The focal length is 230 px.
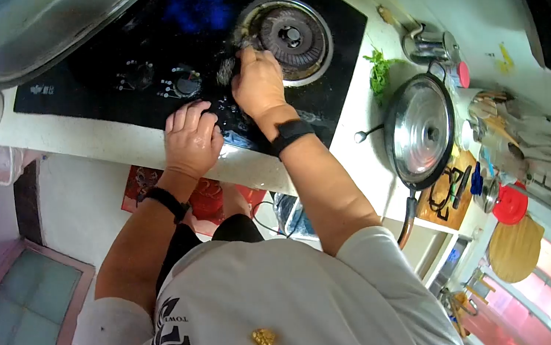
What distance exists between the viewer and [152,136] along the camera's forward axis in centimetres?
37.4

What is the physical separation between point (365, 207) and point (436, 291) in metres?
1.685

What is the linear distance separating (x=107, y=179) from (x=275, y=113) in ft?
3.395

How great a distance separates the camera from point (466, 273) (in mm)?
1147

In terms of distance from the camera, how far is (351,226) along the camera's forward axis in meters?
0.282

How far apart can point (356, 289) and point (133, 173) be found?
118.6 cm

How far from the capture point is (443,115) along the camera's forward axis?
531 millimetres

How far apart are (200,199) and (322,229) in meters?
0.994

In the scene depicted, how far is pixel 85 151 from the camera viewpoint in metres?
0.330

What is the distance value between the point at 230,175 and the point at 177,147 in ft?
0.443

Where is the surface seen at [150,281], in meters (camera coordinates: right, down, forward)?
(-0.155, 0.130, 0.227)

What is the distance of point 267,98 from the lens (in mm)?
337

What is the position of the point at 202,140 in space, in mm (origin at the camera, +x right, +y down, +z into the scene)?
(-119, -56, 363)

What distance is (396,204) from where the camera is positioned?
64.2 cm

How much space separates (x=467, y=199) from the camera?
0.844 m

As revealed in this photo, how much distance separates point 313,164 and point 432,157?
498mm

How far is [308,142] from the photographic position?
317mm

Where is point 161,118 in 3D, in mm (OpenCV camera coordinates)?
(-202, -104, 368)
